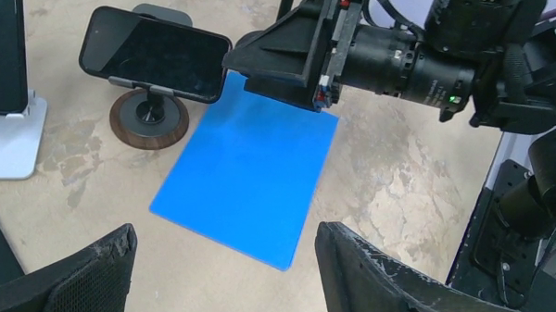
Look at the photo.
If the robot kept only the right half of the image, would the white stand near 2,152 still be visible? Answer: No.
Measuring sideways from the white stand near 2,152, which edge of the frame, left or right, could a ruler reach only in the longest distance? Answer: Right.
